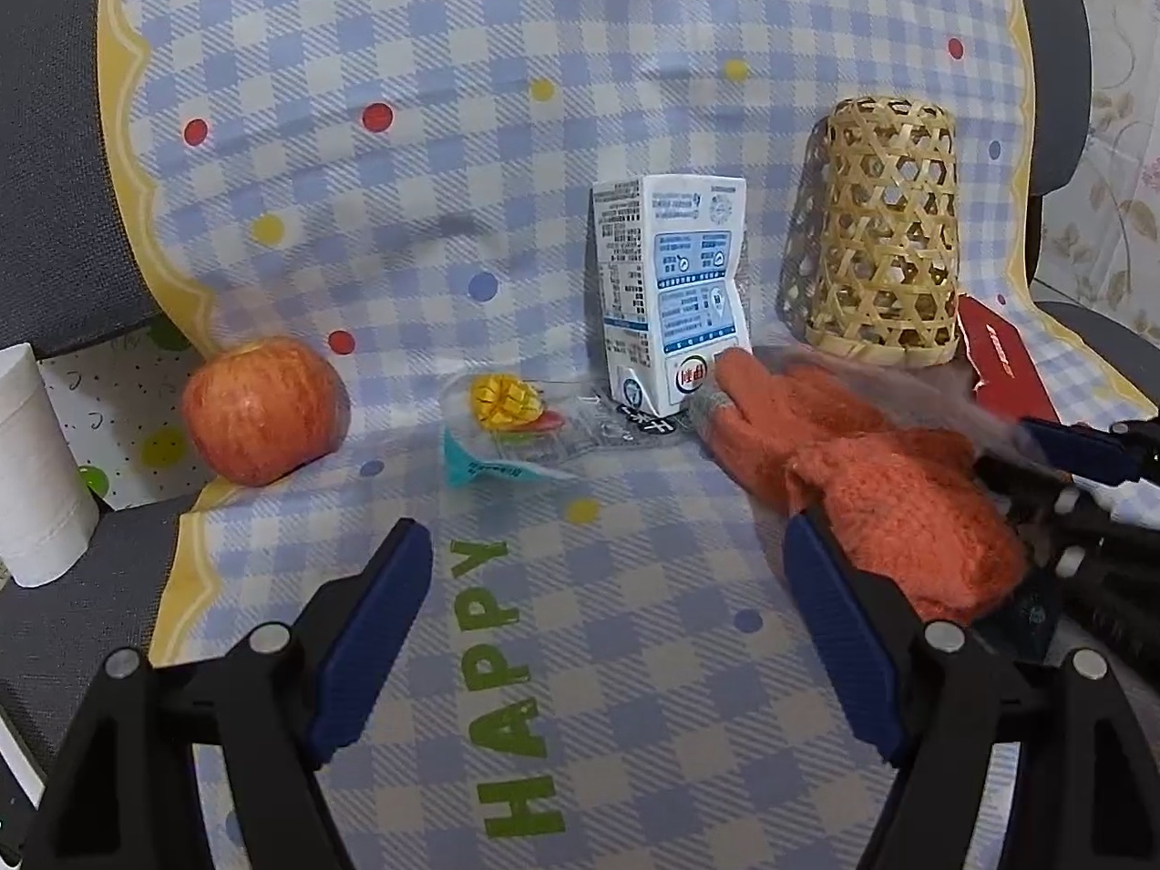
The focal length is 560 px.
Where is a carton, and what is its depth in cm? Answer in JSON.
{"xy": [672, 288], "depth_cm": 24.6}
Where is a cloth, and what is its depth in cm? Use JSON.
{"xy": [517, 42], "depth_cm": 20.5}
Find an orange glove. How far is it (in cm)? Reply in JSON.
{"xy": [881, 488], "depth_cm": 15.7}
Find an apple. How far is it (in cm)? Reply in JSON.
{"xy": [261, 411], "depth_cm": 21.6}
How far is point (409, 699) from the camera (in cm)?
15.3
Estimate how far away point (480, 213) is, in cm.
24.5
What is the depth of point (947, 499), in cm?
15.0
